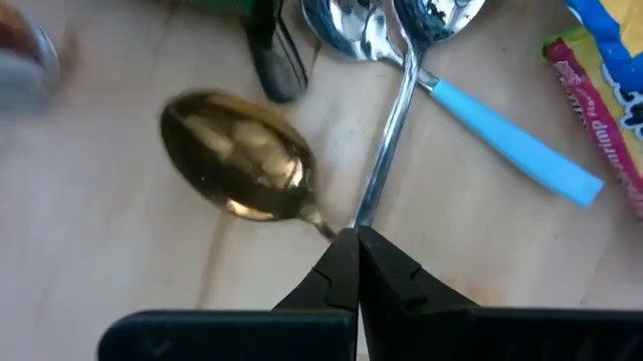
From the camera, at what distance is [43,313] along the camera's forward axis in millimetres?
127

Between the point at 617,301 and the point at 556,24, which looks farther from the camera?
the point at 617,301

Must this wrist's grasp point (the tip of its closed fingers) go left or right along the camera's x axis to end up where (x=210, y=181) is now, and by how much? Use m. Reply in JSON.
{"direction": "left", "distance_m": 0.051}

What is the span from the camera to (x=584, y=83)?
0.433ft

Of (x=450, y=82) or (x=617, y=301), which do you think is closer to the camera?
(x=450, y=82)

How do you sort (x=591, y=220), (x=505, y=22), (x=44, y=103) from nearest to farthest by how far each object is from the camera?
1. (x=44, y=103)
2. (x=505, y=22)
3. (x=591, y=220)

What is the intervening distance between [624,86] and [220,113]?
15.2 cm

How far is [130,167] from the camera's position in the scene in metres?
0.125

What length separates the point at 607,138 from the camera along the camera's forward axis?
138mm

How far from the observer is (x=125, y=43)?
11.8 cm

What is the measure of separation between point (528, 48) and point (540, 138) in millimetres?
41

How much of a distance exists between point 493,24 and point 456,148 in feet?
0.182

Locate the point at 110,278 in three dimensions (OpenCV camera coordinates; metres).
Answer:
(-0.086, 0.038, 0.130)

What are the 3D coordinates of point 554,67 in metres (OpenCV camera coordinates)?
(0.103, -0.052, 0.145)

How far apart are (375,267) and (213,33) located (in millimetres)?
104

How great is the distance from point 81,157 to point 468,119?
0.155 meters

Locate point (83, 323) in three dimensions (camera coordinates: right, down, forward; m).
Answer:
(-0.098, 0.057, 0.131)

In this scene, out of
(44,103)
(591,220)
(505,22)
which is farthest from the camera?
(591,220)

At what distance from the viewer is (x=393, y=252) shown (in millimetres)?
85

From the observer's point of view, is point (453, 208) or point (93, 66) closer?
point (93, 66)

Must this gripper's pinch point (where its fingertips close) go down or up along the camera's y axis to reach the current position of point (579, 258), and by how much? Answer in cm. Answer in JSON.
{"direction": "down", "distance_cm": 1.9}

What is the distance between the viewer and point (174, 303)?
0.135 meters

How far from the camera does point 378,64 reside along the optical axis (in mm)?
134

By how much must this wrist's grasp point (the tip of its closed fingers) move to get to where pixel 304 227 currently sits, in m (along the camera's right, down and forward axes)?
(-0.018, -0.001, 0.030)

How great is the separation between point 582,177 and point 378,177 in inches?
3.57

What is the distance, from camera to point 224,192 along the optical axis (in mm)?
118

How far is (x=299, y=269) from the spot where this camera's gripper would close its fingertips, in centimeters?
4.3
